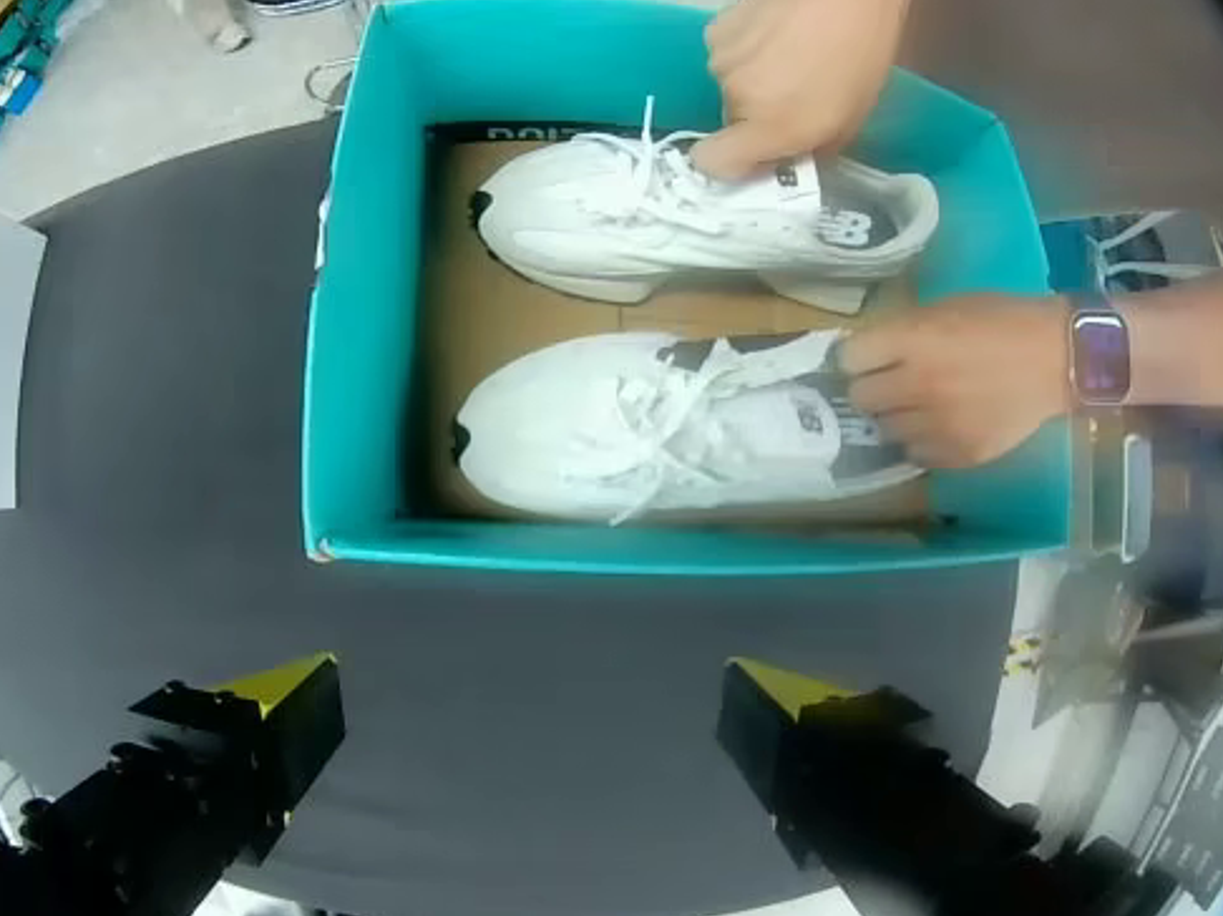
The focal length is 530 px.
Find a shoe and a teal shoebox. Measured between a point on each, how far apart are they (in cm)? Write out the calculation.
Shoe: at (602, 429), depth ≈ 26.0 cm
Teal shoebox: at (519, 59), depth ≈ 24.7 cm
Gap in the image plane ≈ 23.0 cm
Depth gap = 26.0 − 24.7 = 1.3 cm
Total distance = √(gap in the image plane² + depth gap²) = √(23.0² + 1.3²) = 23.0 cm
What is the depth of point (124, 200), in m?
0.343
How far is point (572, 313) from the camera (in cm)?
33.8
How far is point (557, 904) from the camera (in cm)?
35.4
